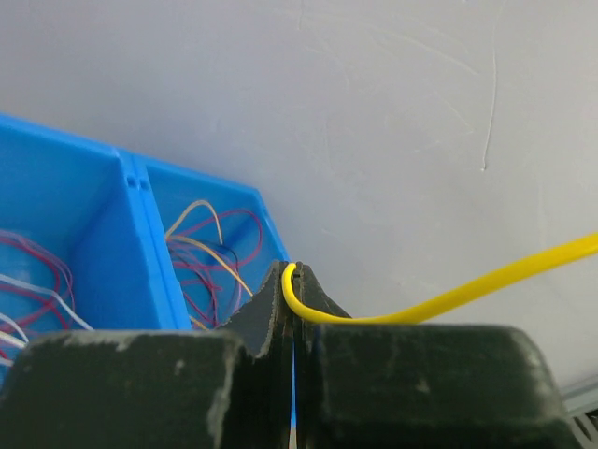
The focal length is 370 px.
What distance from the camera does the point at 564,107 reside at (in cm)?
36.6

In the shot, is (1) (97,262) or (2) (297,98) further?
(2) (297,98)

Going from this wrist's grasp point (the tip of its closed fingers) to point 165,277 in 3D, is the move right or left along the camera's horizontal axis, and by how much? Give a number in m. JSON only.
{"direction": "left", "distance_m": 0.088}

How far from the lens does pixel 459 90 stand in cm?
36.3

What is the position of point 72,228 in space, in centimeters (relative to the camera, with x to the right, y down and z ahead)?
(-19.6, 0.2, 31.3)

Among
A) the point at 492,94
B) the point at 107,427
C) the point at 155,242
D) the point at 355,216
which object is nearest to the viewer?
the point at 107,427

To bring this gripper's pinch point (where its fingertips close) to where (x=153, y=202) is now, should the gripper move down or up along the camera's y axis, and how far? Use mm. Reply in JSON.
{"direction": "up", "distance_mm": 37}

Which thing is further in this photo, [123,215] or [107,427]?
[123,215]

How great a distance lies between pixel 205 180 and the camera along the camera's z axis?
14.13 inches

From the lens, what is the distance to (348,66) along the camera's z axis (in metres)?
0.35

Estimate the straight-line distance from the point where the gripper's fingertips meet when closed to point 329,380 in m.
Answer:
0.12

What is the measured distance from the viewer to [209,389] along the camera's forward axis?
0.03m

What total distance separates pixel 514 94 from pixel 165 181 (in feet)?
1.14

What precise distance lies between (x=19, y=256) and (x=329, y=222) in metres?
0.31

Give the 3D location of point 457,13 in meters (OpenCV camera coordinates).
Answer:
(0.143, -0.193, 0.329)

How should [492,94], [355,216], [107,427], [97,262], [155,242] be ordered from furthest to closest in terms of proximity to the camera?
1. [355,216]
2. [492,94]
3. [97,262]
4. [155,242]
5. [107,427]

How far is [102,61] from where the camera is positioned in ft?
1.19

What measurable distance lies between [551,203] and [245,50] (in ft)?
1.24

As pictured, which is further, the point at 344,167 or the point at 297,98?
the point at 344,167

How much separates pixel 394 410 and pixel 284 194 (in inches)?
15.99

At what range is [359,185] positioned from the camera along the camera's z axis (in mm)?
421

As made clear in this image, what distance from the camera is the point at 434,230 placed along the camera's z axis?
44.7 centimetres

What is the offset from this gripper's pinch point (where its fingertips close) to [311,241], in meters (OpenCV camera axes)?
(0.018, 0.001, 0.316)

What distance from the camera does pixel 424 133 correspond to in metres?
0.39

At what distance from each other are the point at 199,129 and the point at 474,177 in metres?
0.31

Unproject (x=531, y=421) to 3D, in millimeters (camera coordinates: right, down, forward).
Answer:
(19, 16, 30)
